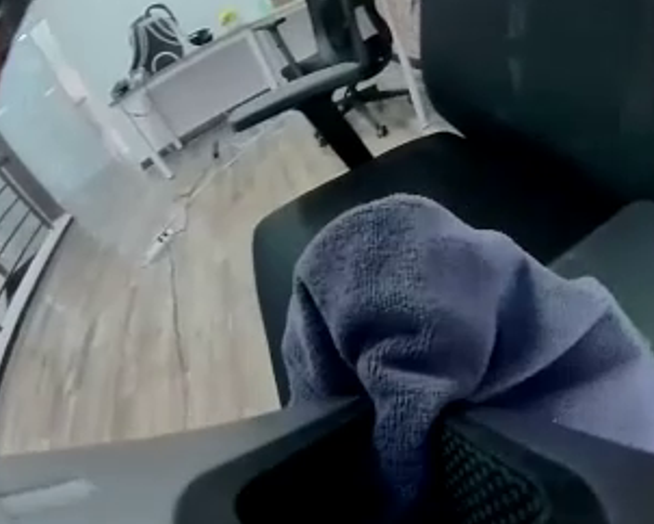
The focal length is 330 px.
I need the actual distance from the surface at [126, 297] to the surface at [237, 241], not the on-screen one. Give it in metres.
About 0.75 meters.
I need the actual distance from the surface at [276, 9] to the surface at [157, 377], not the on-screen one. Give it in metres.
About 2.87 meters.
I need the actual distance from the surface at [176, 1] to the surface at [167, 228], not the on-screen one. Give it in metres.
About 2.15 meters.
